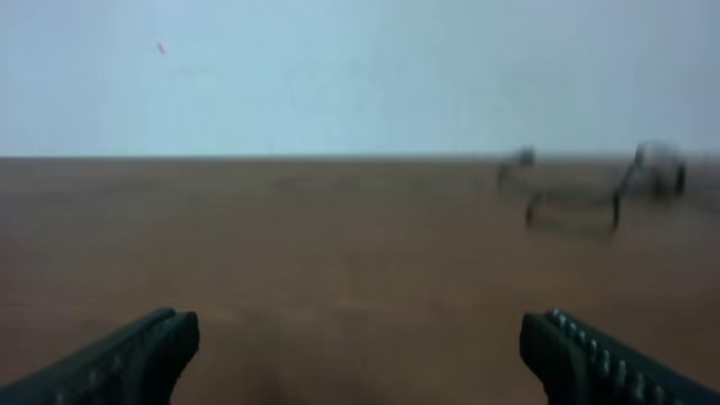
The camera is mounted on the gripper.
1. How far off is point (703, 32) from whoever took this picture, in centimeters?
The camera is 59.1 centimeters from point (703, 32).
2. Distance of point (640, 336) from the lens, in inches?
About 12.1 inches from the camera.
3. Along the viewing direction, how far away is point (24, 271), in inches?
That's 13.7 inches.
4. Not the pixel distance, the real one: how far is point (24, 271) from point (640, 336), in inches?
roughly 22.3 inches
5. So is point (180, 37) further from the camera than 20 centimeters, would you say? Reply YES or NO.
YES.
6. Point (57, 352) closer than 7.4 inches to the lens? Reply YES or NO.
NO.
